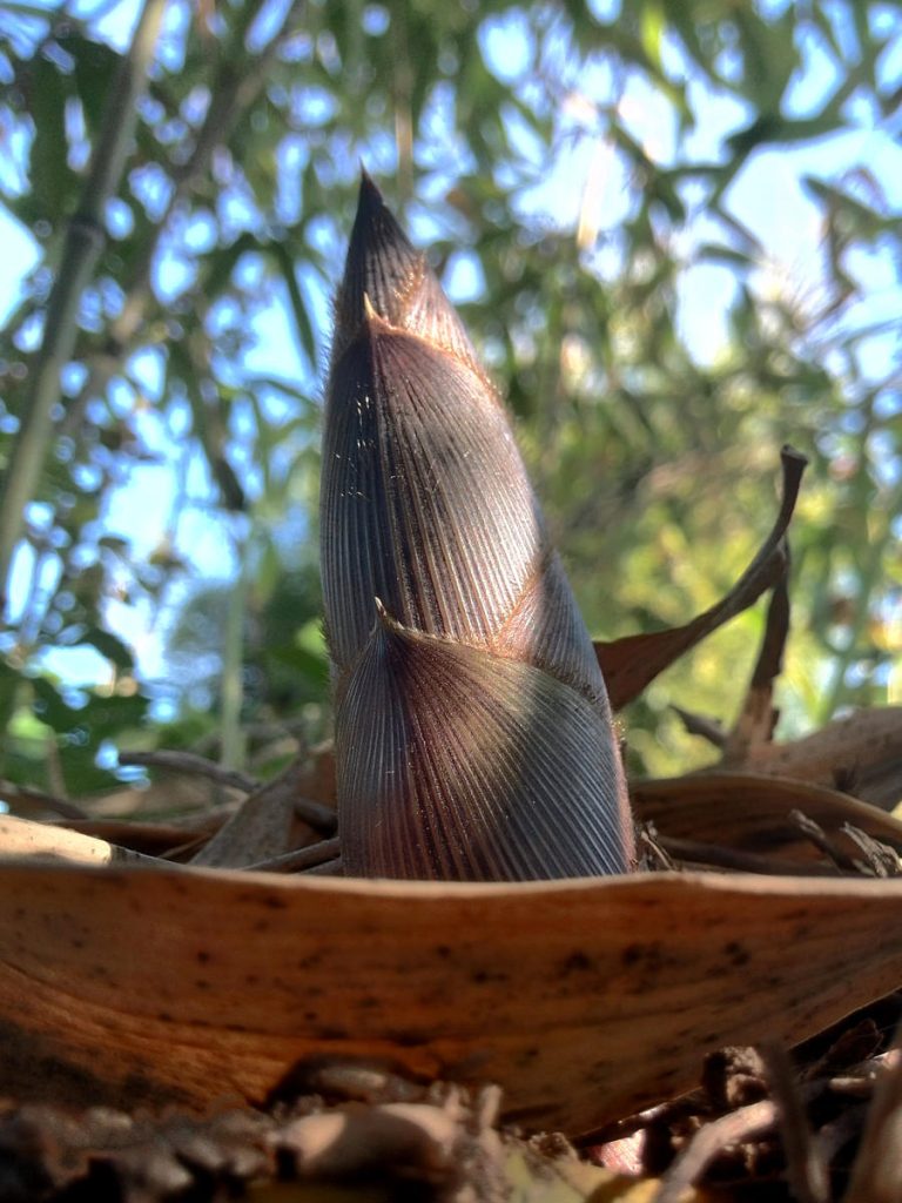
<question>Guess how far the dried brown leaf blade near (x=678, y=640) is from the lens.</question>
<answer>Approx. 14.7 inches</answer>
